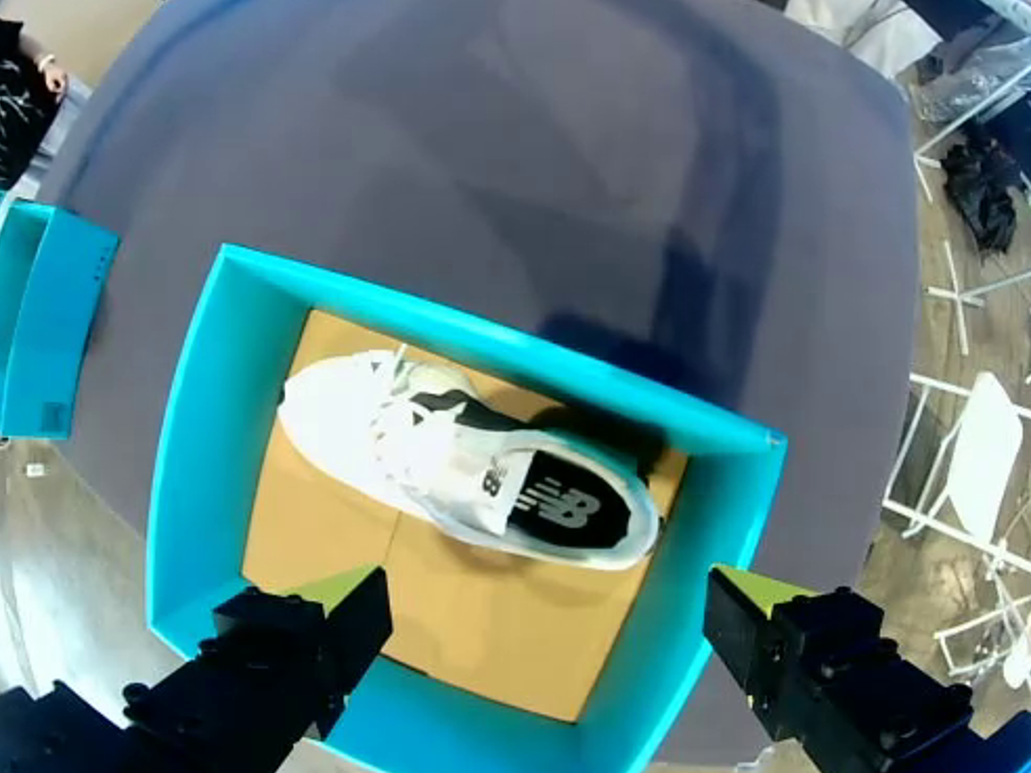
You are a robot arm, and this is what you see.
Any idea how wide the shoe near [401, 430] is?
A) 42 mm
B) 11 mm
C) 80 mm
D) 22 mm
C)
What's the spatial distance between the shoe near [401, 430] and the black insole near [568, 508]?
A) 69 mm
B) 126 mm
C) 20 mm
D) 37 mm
B)
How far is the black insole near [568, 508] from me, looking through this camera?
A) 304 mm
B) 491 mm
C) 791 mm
A)
